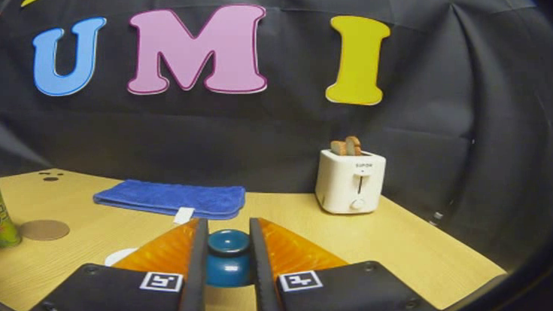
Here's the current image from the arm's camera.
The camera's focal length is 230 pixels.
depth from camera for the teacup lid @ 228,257 approx. 114 mm
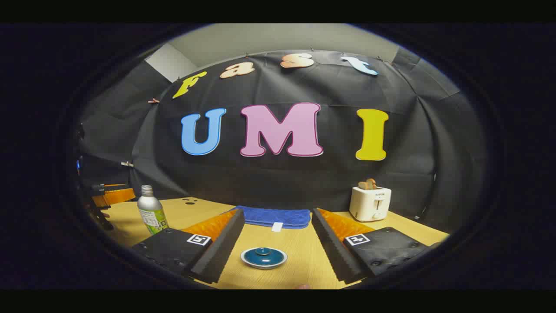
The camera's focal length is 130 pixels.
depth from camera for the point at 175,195 approx. 677 mm
